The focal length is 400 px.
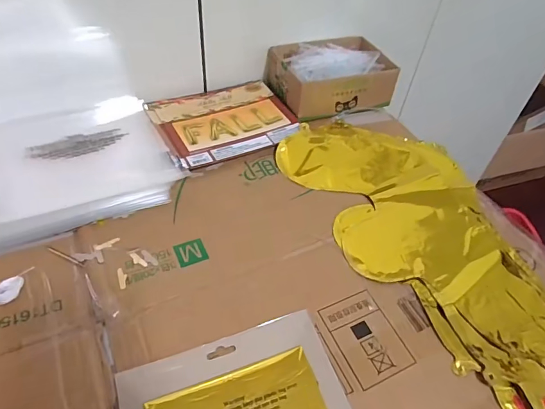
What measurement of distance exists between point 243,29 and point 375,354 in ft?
1.97

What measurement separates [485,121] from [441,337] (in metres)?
1.16

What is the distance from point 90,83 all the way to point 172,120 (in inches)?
5.46

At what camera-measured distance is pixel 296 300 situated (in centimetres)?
43.4

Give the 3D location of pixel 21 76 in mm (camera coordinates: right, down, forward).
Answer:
(-355, -182, 581)

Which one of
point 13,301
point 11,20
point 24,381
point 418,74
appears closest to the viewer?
point 24,381

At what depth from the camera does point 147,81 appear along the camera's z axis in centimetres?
66.6

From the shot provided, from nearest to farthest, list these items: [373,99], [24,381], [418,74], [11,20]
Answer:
[24,381] < [11,20] < [373,99] < [418,74]

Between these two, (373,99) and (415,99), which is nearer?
(373,99)

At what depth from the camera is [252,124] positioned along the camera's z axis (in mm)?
636

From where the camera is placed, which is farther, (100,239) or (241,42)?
(241,42)

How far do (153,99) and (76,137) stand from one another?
0.503 feet

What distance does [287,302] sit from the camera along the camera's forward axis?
43.2 cm

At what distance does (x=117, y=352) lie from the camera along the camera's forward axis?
389mm

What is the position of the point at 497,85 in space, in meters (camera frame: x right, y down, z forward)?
(0.705, -0.372, 1.259)

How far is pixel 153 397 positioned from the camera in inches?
14.24

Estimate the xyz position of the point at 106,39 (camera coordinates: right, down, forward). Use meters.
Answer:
(-0.249, -0.248, 0.615)

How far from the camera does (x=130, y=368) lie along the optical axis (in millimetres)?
380

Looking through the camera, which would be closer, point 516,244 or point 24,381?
point 24,381

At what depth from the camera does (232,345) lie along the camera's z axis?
398 millimetres

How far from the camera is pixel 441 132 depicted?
1.50m

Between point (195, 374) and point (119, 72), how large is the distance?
0.48 m

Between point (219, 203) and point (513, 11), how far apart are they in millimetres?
1059
